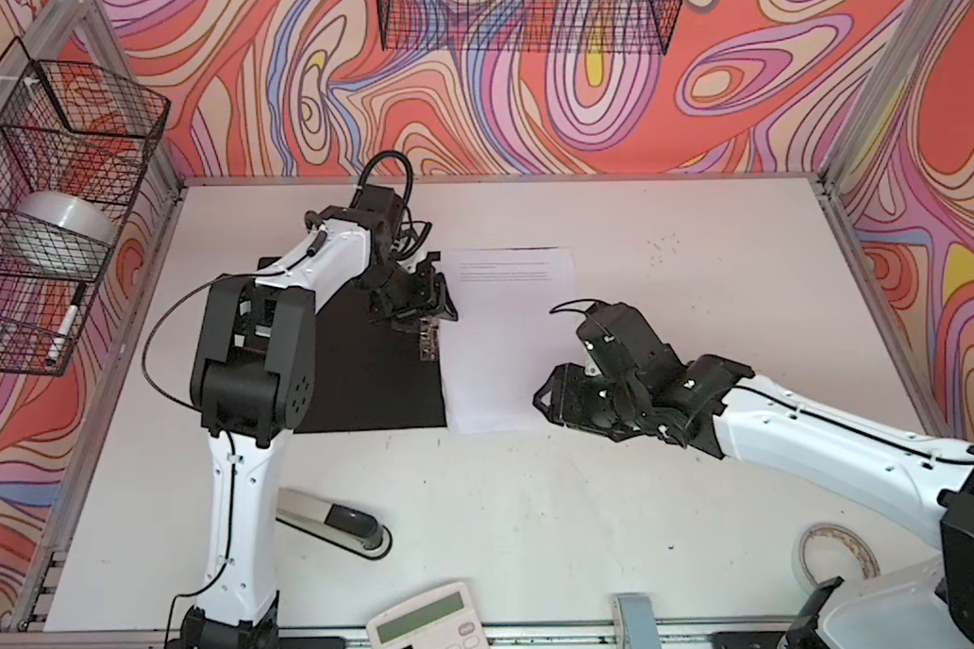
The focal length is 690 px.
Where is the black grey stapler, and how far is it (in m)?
(355, 531), 0.799 m
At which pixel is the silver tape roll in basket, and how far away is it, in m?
(68, 212), 0.758 m
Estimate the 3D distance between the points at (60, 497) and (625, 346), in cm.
78.0
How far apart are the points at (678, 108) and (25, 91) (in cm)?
95.4
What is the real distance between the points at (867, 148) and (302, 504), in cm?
106.9
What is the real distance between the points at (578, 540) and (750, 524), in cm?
21.3
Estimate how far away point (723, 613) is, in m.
0.794
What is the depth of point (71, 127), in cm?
91.1
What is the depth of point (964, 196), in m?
0.943
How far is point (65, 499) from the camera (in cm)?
91.5
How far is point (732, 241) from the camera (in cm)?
115.3
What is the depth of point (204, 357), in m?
0.606
